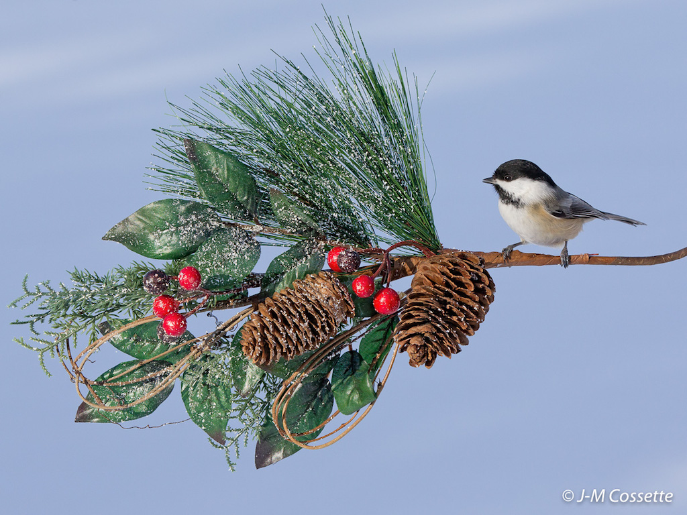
The depth of the cluster of red berries near (363, 281) is 64.8 centimetres.
Between the black-capped chickadee near (541, 207) and the cluster of red berries near (363, 281), the distance is 15.5 centimetres.
The dark green waxy leaf near (166, 229) and the small pine cone near (443, 307) are 19.7 centimetres apart.
The distance between the lens and the black-capped chickadee near (541, 207) is 71.1 centimetres.
Seen from the camera, the small pine cone near (443, 307) lies at a depth of 65.1 centimetres.
distance from the spot at pixel (318, 209) to the spot at pixel (309, 420) is roughly 15.2 centimetres
The camera's distance to the dark green waxy leaf near (166, 229) comes out to 67.1 centimetres.
